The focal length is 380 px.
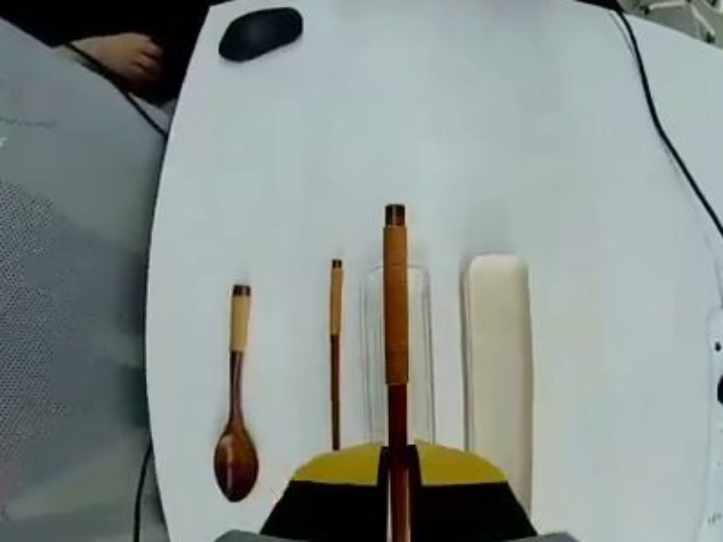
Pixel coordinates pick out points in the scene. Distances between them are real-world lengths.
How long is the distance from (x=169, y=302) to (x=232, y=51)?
278 millimetres

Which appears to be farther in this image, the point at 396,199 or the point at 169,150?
the point at 169,150

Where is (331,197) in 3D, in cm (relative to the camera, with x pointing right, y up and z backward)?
(-2.6, 6.4, -33.1)

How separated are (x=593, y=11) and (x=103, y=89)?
614 mm

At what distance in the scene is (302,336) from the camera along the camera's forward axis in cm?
30.7

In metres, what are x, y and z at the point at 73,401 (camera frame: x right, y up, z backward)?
(-0.251, -0.110, -0.245)

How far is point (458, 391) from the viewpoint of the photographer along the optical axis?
0.945 feet

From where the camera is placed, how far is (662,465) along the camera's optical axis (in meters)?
0.25

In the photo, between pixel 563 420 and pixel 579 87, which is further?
pixel 579 87

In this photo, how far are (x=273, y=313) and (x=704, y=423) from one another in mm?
452

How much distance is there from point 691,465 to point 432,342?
0.33 m

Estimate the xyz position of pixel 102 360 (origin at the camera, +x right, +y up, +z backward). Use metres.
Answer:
(-0.242, -0.081, -0.288)

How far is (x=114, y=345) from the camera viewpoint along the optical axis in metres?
0.31

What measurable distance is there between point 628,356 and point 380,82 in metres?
0.36

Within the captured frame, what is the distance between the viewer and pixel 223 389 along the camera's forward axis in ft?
0.99

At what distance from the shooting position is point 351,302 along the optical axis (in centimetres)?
31.0

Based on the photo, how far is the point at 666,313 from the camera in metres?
0.29

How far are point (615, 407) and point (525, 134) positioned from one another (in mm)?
274

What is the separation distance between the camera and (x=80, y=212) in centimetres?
27.7

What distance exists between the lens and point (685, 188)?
31.1cm
